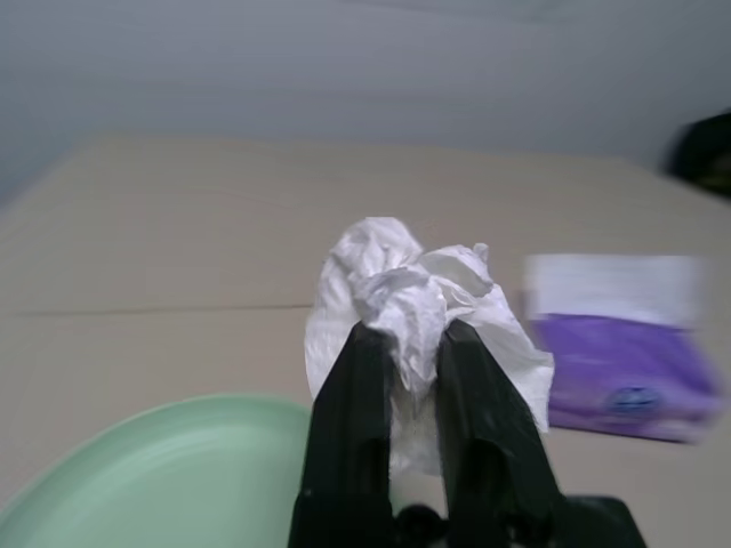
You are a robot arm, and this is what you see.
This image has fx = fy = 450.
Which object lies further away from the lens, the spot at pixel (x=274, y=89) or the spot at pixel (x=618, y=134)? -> the spot at pixel (x=618, y=134)
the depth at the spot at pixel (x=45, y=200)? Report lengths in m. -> 0.584 m
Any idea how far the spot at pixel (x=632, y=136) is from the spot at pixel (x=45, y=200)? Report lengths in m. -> 1.409 m
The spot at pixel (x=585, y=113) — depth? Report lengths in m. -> 1.215 m
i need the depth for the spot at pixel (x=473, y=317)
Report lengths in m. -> 0.120 m
